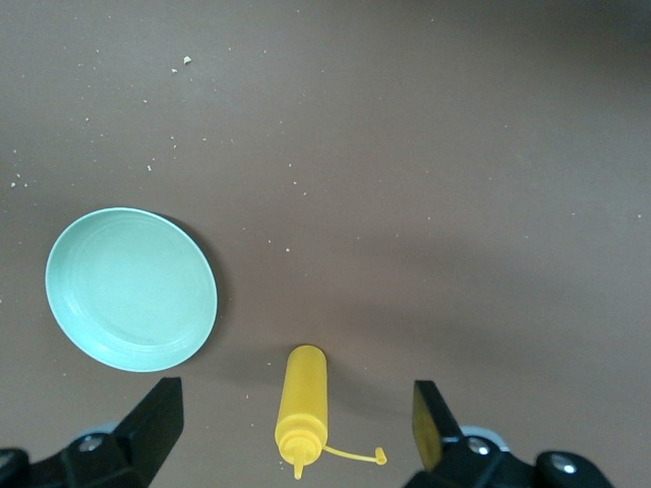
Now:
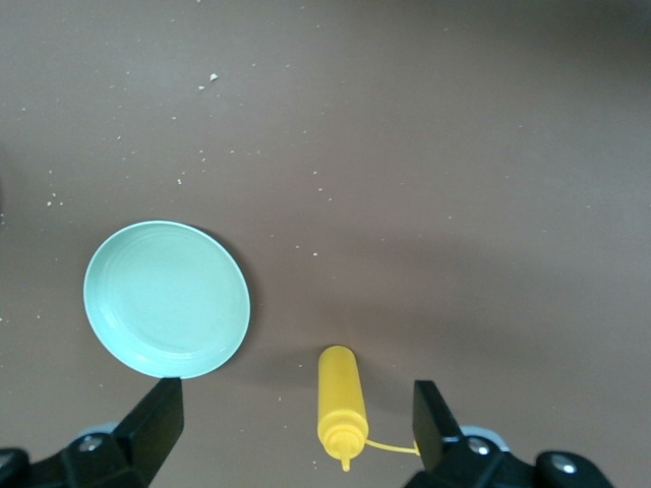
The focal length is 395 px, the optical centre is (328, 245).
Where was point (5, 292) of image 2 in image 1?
out of view
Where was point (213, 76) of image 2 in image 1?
[186, 59]
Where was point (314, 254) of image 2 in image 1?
[287, 250]
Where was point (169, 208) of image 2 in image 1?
[138, 195]
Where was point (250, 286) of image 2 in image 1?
[219, 279]
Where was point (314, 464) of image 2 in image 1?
[281, 464]
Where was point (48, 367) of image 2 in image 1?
[9, 354]
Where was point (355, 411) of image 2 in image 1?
[315, 416]
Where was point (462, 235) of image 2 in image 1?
[440, 237]
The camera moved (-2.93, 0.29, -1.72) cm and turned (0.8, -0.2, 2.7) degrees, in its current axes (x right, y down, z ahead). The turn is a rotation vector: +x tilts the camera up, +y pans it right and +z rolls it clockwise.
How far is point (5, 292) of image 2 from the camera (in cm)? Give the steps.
Match in image 1: out of view, so can't triangulate
Depth ≈ 49.2 cm
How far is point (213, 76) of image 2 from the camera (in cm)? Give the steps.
Match in image 1: (186, 59)
Lens distortion: small
With the camera's turn undone = (186, 59) rotated by (-0.8, 0.2, -2.7) degrees = (180, 73)
Parallax in x = 180 - 213 = -33 px
Pixels from centre = 180 - 328 = -148 px
Depth = (focal length * move right - pixels from centre * move ahead) / parallax = (395 * (-2.93) - (-148) * (-1.72)) / (-33) = (-1157.35 - 254.56) / (-33) = -1411.91 / (-33) = 42.8 cm
